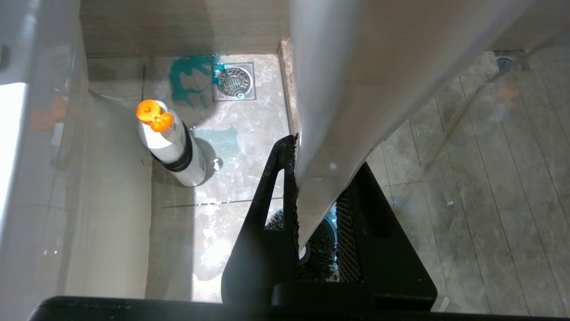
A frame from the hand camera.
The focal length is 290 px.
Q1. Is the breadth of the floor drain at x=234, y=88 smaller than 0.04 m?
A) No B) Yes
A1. A)

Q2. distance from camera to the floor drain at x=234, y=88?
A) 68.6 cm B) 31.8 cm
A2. A)

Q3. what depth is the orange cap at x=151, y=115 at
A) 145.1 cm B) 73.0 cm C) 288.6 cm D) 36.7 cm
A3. D)

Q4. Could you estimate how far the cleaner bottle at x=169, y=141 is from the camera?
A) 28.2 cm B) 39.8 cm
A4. B)

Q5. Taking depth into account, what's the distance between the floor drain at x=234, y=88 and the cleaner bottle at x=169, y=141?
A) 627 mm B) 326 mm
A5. B)

